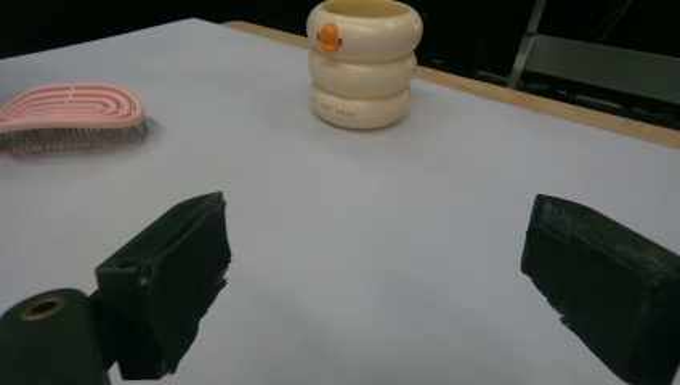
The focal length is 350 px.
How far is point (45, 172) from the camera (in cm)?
27.3
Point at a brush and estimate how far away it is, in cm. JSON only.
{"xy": [71, 113], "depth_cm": 28.2}
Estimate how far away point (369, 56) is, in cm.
28.4
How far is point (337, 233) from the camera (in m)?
0.228
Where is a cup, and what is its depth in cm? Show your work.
Location: (364, 66)
Edges: (310, 64), (416, 64)
Size in the image = 416 - 310 = 106 px
True size ~ 9.4 cm
Depth = focal length * true size / size in the image = 350 * 9.4 / 106 = 31.0 cm
